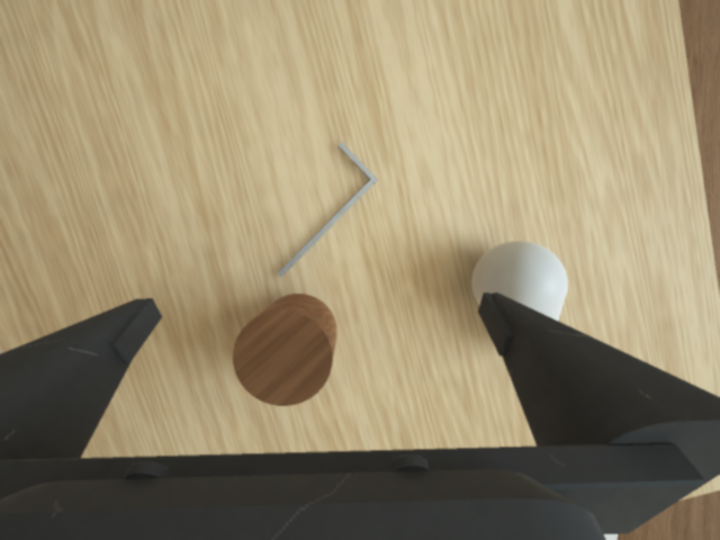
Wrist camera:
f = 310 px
Looking at the cylinder at <287, 350> and pixel <21, 314>, the camera sits closer to the cylinder at <287, 350>.
A string stretched from pixel <379, 104> to the bulb at <522, 276> would measure 103 mm.
Depth-wise, of the bulb at <522, 276> and the hex key at <339, 212>, the nearer is the bulb.
Pixel <81, 240> is farther from the camera than pixel <297, 344> by 30 mm.
Judging by eye, pixel <379, 104> is 150 mm from the camera.
Pixel <444, 389> sits 165 mm from the camera.
